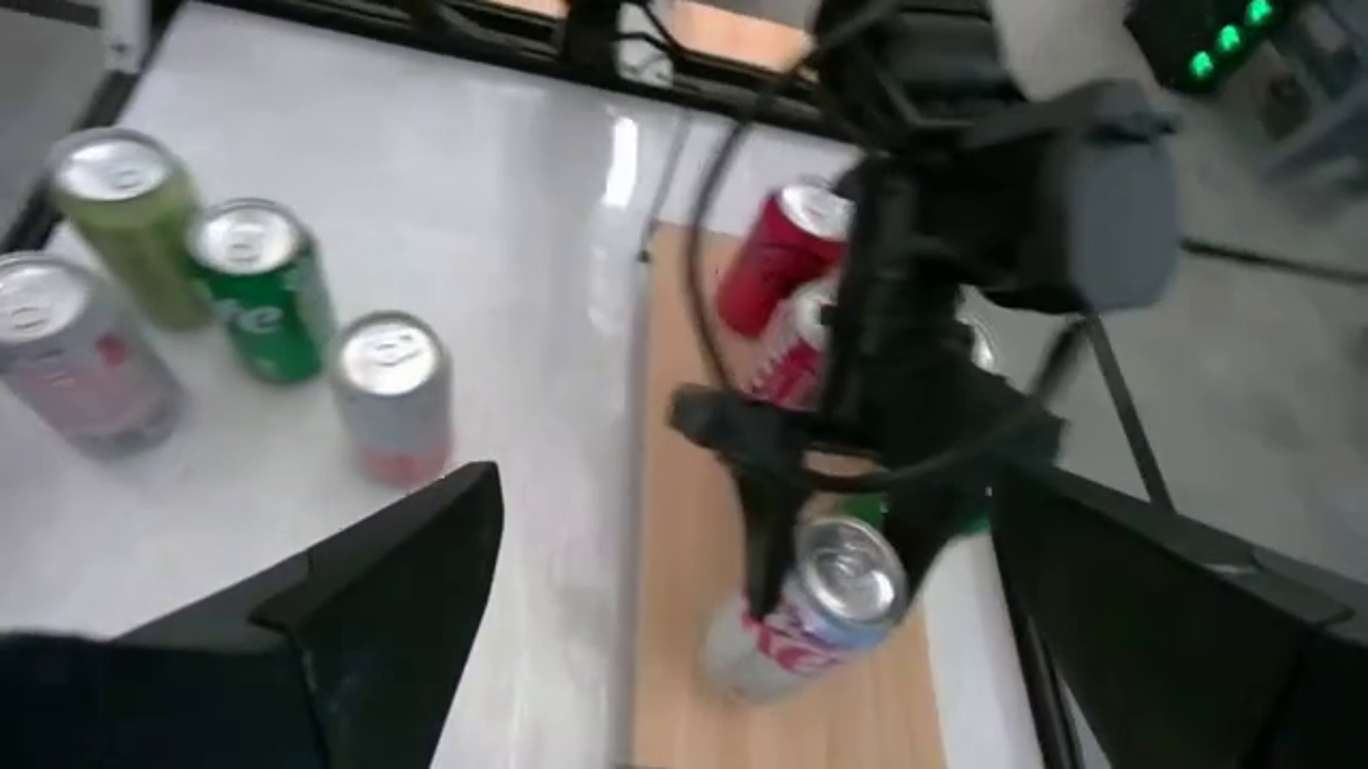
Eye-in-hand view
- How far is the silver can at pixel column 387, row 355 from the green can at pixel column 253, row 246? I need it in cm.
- about 9.8 centimetres
